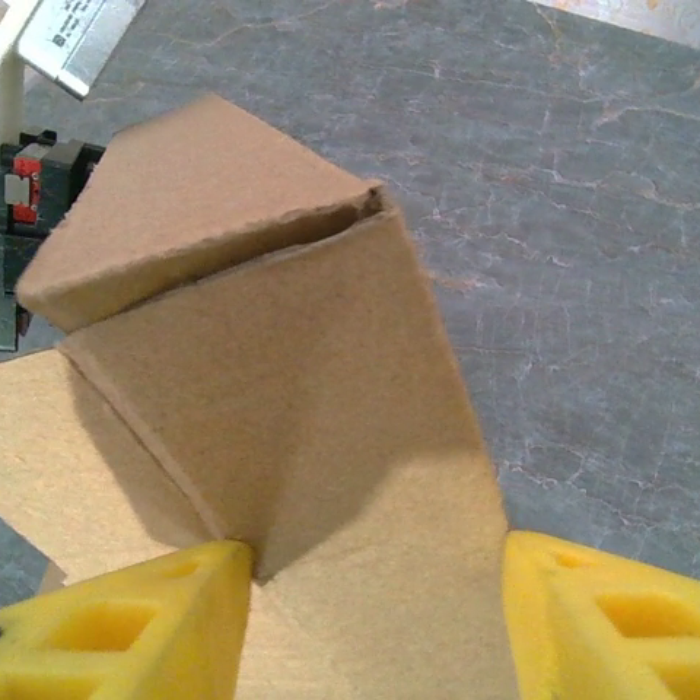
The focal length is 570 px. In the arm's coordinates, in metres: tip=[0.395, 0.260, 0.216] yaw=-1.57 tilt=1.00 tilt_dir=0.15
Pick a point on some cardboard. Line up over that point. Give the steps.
Cardboard: pixel (254, 385)
Where the gripper would land: (371, 559)
Error right in the picture ≈ -0.007 m
Error up in the picture ≈ 0.015 m
Picture right, in the arm's axes = (cos(yaw), sin(yaw)) = (cos(-1.57), sin(-1.57)) = (0.001, -1.000)
Picture up, in the arm's axes = (-sin(yaw), cos(yaw)) = (1.000, 0.001)
Move = error right × picture right + error up × picture up = -0.007 × (0.001, -1.000) + 0.015 × (1.000, 0.001) = (0.015, 0.007) m
New position = tip + move = (0.395, 0.260) + (0.015, 0.007) = (0.410, 0.267) m
Distance to move = √(0.015² + 0.007²) = 0.017 m
Already lined up (within 0.02 m)? 0.017 < 0.02, so yes
